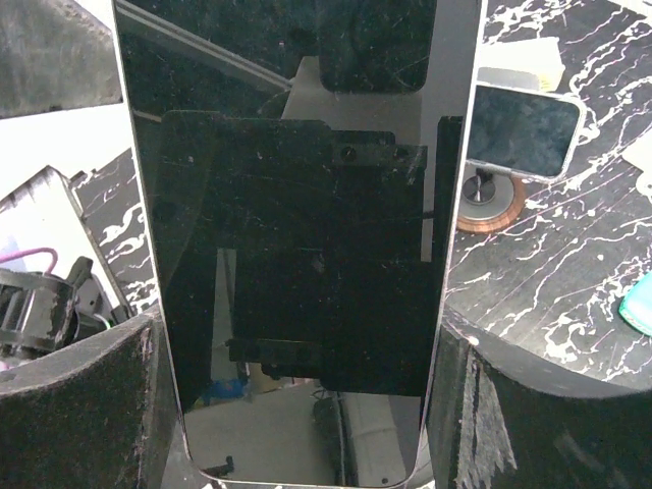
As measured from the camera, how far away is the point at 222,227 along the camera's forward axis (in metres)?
0.099

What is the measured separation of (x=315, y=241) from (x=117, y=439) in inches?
2.29

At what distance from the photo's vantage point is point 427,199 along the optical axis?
0.094 meters

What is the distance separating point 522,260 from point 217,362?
1.283 ft

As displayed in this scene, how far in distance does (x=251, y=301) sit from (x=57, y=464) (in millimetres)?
49

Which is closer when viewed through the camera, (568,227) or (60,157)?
(568,227)

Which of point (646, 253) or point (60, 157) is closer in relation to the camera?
point (646, 253)

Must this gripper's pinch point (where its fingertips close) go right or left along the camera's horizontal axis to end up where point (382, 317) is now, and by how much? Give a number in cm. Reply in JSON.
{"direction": "right", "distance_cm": 2.1}

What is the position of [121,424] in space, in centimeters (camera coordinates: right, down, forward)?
(-4.3, 3.8, 9.2)

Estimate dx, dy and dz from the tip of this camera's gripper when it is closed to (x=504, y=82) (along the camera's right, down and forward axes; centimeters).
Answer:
(17.0, -16.7, 25.1)

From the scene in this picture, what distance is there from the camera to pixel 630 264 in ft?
1.342

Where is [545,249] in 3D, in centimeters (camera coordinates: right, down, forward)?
(21.7, 0.5, 43.5)

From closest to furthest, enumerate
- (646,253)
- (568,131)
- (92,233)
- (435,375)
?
(435,375)
(568,131)
(646,253)
(92,233)

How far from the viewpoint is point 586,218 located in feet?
1.437

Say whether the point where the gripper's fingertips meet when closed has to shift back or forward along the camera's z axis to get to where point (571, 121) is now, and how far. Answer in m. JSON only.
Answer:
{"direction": "forward", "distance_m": 0.222}

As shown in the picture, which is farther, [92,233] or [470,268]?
[92,233]

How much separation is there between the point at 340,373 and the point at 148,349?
0.156 feet

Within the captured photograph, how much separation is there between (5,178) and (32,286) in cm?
34.3

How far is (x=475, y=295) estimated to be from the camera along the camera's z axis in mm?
431

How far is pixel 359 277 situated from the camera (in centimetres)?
10.1

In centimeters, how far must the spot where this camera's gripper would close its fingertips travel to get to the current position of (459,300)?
31.8

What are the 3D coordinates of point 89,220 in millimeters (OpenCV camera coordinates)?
(-326, -33, 606)

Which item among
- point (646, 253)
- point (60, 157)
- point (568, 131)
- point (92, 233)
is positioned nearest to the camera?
point (568, 131)

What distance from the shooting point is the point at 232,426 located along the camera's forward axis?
0.121 meters

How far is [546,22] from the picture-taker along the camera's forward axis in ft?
1.848

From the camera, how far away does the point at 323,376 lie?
11.2cm

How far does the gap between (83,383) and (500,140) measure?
1.283 feet
